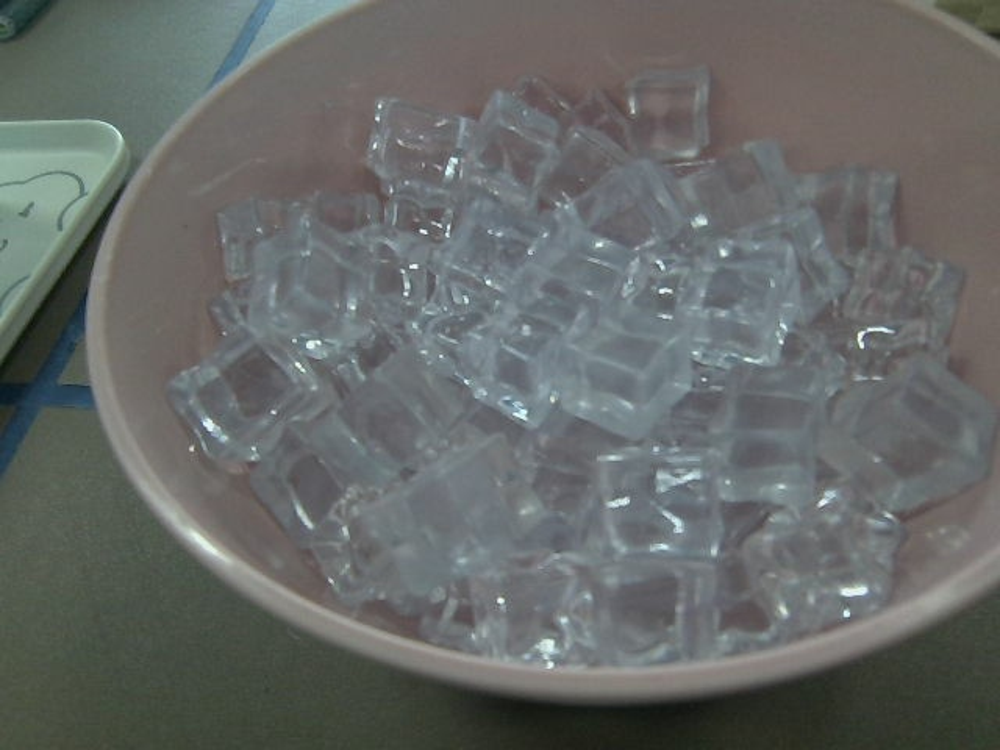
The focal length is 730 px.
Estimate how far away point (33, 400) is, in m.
0.257
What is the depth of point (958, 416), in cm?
14.7
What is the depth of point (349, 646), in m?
0.097
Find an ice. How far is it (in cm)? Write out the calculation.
Position in the image: (667, 100)
Edges: (667, 69), (674, 157)
Apparent span = sqrt((674 - 667)^2 + (157 - 69)^2) = 88 px
True span: about 2.6 cm
Depth = focal length * true span / apparent span = 730 * 2.6 / 88 = 21.6 cm
